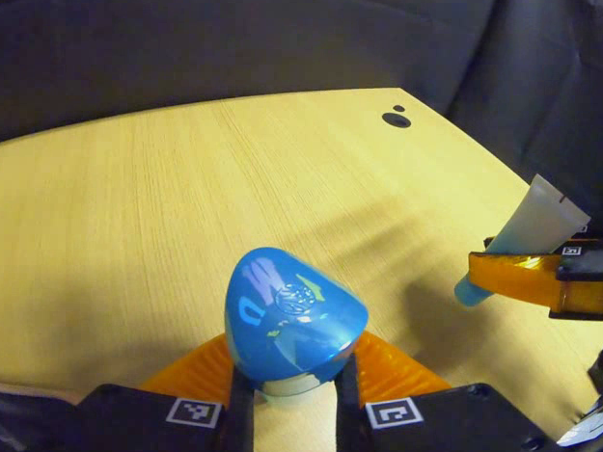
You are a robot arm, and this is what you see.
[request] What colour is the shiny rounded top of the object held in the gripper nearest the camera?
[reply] Blue
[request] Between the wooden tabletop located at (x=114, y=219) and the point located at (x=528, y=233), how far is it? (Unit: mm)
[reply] 371
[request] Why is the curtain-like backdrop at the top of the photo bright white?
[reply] It isn't white; it's dark.
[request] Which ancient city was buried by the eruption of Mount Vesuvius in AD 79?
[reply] The Roman city of Pompeii was buried by that eruption.
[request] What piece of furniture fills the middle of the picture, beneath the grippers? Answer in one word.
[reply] Table
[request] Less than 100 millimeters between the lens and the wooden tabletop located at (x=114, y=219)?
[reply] No.
